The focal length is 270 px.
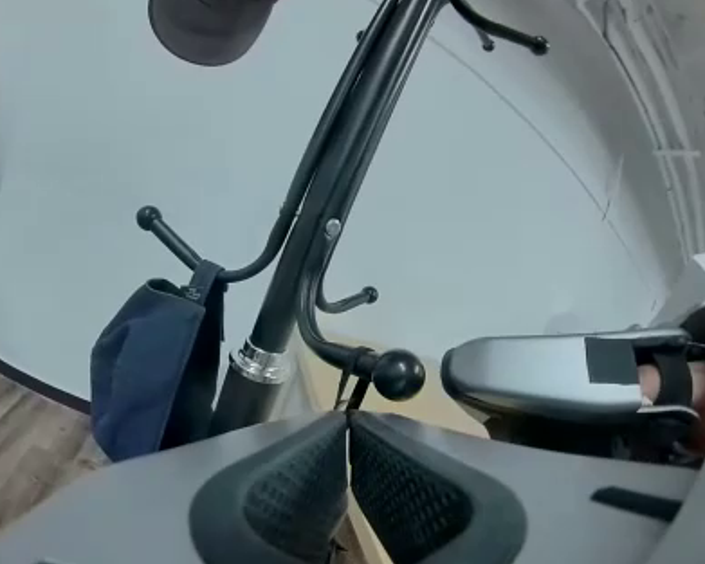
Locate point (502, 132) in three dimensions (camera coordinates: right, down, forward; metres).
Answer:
(0.815, -0.814, 1.274)

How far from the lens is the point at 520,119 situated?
1295 millimetres

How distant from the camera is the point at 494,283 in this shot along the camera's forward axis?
1.48m

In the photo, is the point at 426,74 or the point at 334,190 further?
the point at 426,74

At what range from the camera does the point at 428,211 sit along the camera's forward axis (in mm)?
1238

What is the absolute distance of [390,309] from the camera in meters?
1.30

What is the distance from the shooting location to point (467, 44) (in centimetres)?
109.5

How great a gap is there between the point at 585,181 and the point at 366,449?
2.42 m

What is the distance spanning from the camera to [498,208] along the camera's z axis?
136.9 cm

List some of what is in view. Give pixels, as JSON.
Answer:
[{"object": "umbrella strap", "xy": [354, 397]}, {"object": "ball-tipped hook", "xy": [395, 373]}]

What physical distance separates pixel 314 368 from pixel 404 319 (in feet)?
2.04

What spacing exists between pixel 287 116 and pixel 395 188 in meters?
0.54

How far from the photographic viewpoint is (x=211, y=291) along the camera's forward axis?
0.694 feet

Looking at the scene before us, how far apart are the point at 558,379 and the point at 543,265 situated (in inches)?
75.67

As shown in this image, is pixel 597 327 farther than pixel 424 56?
Yes

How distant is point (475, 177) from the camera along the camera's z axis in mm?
1278

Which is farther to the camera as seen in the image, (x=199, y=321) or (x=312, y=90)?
(x=312, y=90)

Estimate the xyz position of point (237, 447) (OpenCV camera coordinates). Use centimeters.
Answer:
(-3.5, 5.0, 7.2)
